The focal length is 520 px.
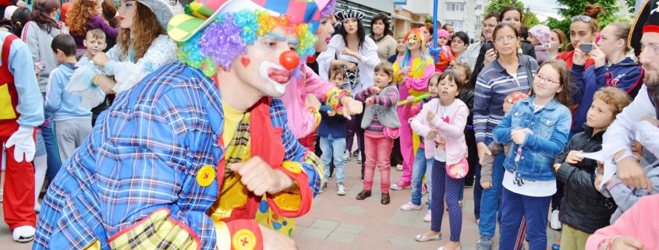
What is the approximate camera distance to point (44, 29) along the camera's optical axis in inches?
210

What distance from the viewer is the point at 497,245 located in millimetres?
4355

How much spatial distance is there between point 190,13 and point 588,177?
2465 mm

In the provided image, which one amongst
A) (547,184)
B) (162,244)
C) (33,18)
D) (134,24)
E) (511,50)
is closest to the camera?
(162,244)

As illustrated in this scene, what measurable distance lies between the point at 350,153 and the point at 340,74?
7.35ft

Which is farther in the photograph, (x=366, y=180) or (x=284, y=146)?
(x=366, y=180)

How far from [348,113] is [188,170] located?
1224 millimetres

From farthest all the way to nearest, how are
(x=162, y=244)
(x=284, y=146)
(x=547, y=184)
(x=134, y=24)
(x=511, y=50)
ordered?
(x=511, y=50) → (x=547, y=184) → (x=134, y=24) → (x=284, y=146) → (x=162, y=244)

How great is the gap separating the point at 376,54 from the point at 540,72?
2.93 meters

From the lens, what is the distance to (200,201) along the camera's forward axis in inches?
65.6

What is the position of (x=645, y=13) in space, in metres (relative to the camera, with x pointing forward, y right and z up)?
(2.10, 1.29, 0.46)

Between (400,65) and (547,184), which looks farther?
(400,65)

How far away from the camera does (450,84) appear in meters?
4.30

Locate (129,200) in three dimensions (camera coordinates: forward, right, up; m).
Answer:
(1.41, -0.55, -0.21)

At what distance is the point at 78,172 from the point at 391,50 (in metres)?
6.26

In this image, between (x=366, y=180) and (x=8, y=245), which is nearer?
(x=8, y=245)

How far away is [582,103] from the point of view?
13.8ft

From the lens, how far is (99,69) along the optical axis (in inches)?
117

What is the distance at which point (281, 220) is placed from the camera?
7.69ft

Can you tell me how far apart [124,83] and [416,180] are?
3.32 m

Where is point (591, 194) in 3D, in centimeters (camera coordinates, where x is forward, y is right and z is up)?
(304, 155, -41)

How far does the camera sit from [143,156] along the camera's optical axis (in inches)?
56.9

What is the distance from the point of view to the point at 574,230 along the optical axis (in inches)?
125
